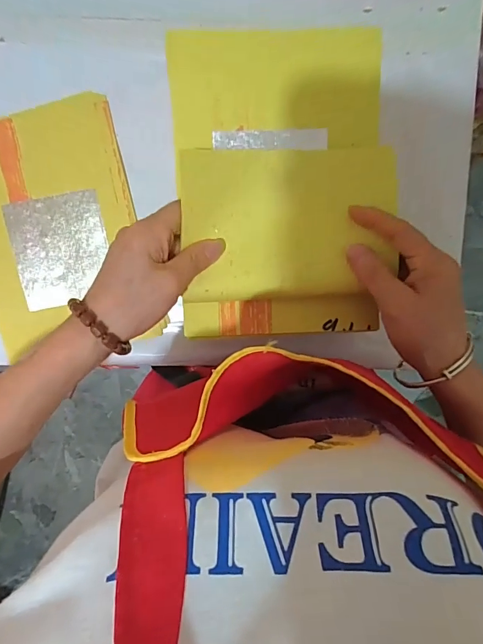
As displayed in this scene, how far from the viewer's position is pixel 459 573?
14.6 cm

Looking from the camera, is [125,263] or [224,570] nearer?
[224,570]

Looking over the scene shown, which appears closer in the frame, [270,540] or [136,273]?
[270,540]

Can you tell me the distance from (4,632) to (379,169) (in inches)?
12.61

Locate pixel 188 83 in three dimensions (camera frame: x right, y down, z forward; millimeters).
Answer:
(-39, -178, 304)

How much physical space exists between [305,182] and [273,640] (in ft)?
0.857

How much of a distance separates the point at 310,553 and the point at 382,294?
0.177 meters

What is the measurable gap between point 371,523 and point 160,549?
0.267 ft

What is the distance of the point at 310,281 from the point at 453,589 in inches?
8.03

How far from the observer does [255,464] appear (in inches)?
7.08

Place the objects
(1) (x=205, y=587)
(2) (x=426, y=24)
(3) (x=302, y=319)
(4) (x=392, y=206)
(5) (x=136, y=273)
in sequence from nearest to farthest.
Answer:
(1) (x=205, y=587) → (5) (x=136, y=273) → (4) (x=392, y=206) → (3) (x=302, y=319) → (2) (x=426, y=24)

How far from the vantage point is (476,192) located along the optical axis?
127.3cm

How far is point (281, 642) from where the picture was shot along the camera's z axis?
135mm

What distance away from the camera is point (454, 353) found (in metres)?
0.270

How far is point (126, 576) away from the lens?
0.140 metres

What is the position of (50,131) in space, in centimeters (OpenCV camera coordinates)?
(-17.9, -17.9, 38.3)

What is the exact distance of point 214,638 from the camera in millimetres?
138

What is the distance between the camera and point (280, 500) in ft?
0.546

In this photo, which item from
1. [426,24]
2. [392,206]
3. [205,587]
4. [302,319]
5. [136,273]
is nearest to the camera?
[205,587]

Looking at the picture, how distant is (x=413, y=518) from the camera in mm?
160

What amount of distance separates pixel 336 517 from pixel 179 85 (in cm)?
30.4

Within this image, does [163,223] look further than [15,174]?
No

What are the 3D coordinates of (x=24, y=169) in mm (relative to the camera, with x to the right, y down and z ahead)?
(-206, -145, 386)
